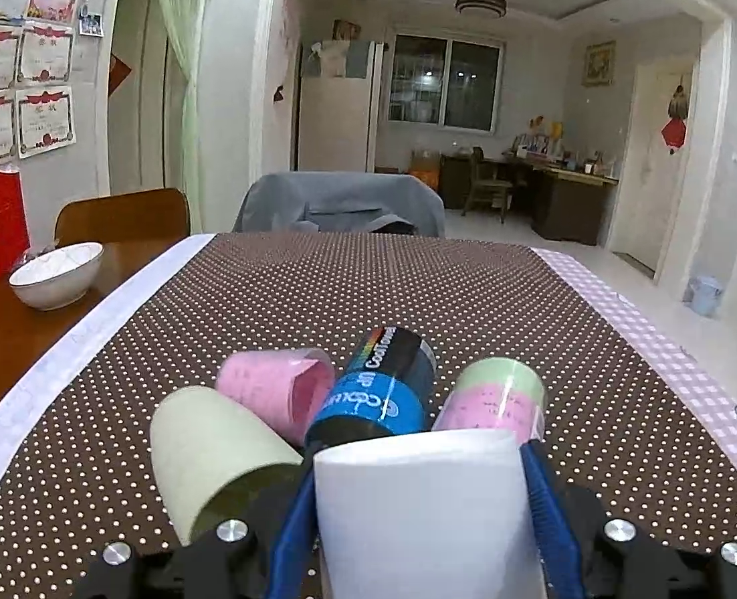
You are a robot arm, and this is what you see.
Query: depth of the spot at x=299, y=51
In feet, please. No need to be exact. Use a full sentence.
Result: The distance between the lens and the spot at x=299, y=51 is 11 feet.
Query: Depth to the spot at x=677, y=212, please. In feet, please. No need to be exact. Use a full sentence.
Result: In camera coordinates, the spot at x=677, y=212 has a depth of 8 feet.
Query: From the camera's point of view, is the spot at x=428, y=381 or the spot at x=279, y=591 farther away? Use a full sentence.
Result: Between the spot at x=428, y=381 and the spot at x=279, y=591, the one that lies farther from the camera is the spot at x=428, y=381.
